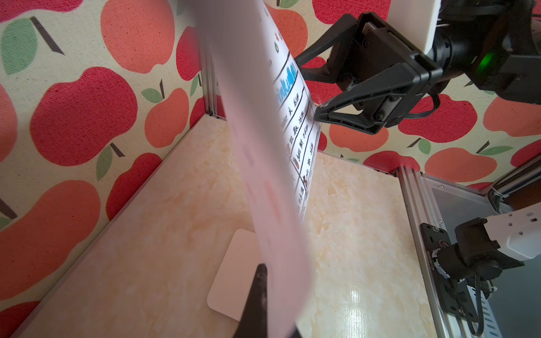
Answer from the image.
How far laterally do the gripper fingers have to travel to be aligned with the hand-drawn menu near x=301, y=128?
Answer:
Right by 2.8 centimeters.
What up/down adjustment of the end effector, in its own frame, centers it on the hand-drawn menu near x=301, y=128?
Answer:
Up by 4.4 centimeters.
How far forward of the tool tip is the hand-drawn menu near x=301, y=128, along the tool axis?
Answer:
About 8.7 centimeters.
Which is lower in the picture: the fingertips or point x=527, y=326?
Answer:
Point x=527, y=326.
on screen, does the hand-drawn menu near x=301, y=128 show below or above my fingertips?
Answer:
Above.
